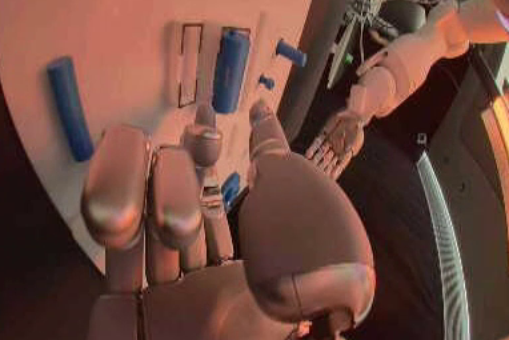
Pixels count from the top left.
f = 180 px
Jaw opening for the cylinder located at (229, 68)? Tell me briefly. Measured across, the cylinder located at (229, 68) comes to 2.5 cm.
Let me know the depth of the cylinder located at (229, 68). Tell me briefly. The cylinder located at (229, 68) is at a depth of 14.9 cm.
